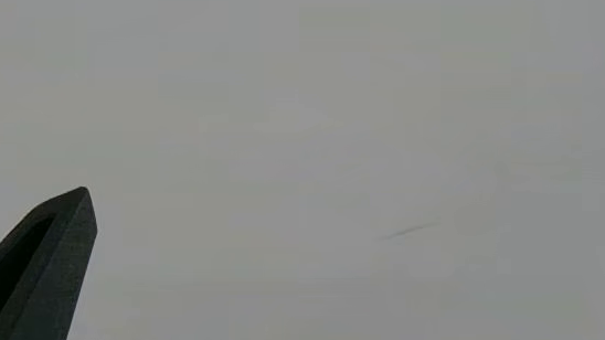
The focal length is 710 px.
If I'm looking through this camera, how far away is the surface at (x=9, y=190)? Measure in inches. Approximately 13 in.
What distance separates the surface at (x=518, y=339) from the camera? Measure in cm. Roughly 28 cm.
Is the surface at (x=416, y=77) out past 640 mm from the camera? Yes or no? No.
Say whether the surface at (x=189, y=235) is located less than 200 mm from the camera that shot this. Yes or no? No.
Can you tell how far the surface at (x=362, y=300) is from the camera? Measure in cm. Somewhere near 29 cm.
